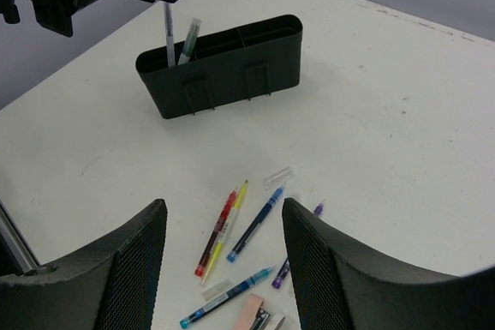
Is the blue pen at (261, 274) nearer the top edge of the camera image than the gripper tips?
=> No.
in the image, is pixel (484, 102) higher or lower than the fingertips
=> Pixel (484, 102) is higher in the image.
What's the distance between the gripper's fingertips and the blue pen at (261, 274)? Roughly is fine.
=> The gap is 258 mm.
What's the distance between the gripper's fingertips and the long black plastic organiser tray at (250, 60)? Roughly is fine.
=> The gap is 364 mm.
